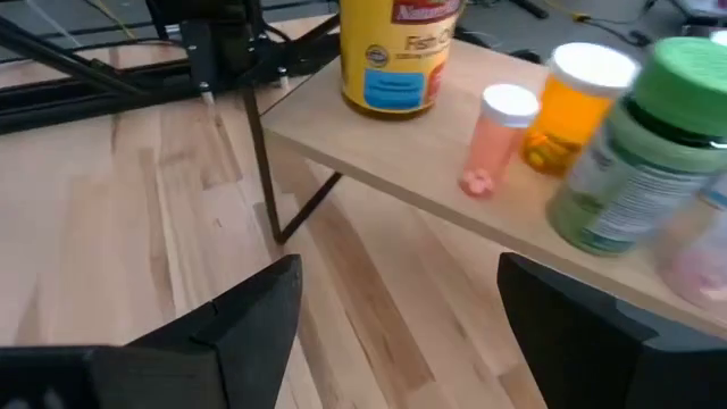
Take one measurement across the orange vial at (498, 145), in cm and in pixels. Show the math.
Real size ≈ 6.5 cm
Endpoints: (485, 197), (515, 85)
Size in the image = √((515 - 485)² + (197 - 85)²) = 116 px
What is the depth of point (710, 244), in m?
0.170
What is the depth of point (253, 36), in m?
0.502
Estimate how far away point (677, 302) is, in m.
0.187
